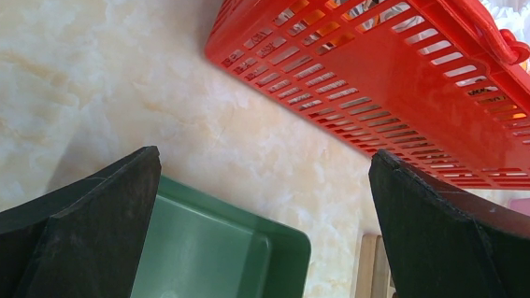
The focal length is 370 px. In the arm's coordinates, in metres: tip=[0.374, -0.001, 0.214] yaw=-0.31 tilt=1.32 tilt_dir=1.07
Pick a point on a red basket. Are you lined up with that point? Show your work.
Red basket: pixel (433, 90)
Spot straight below the gripper: (123, 209)
Error right in the picture ≈ 0.189 m
Error up in the picture ≈ 0.093 m
Picture right, in the arm's axes = (cos(yaw), sin(yaw)) = (cos(-0.31), sin(-0.31)) = (0.952, -0.305)
Picture up, in the arm's axes = (-sin(yaw), cos(yaw)) = (0.305, 0.952)
Move = error right · picture right + error up · picture up = 0.189 · (0.952, -0.305) + 0.093 · (0.305, 0.952) = (0.208, 0.031) m
Target = tip + move = (0.374, -0.001) + (0.208, 0.031) = (0.582, 0.030) m
Distance to move = √(0.208² + 0.031²) = 0.210 m
Lined up (within 0.02 m)? 0.210 ≥ 0.02, so no
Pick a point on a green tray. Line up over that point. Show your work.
Green tray: pixel (222, 270)
Spot straight below the gripper: (123, 209)
Error right in the picture ≈ 0.096 m
Error up in the picture ≈ -0.046 m
Picture right, in the arm's axes = (cos(yaw), sin(yaw)) = (cos(-0.31), sin(-0.31)) = (0.952, -0.305)
Picture up, in the arm's axes = (-sin(yaw), cos(yaw)) = (0.305, 0.952)
Move = error right · picture right + error up · picture up = 0.096 · (0.952, -0.305) + (-0.046) · (0.305, 0.952) = (0.077, -0.073) m
Target = tip + move = (0.374, -0.001) + (0.077, -0.073) = (0.451, -0.074) m
Distance to move = √(0.077² + (-0.073)²) = 0.106 m
Lined up already (within 0.02 m)? 0.106 ≥ 0.02, so no
